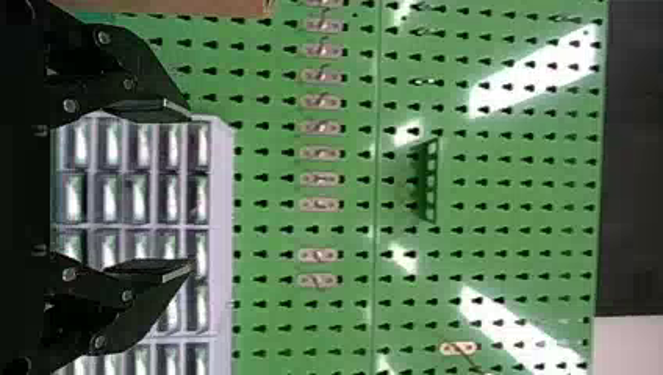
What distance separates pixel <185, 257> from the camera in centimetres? 55.3
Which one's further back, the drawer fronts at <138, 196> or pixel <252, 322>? pixel <252, 322>
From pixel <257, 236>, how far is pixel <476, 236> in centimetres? 49.4
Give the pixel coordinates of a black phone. No black phone visible
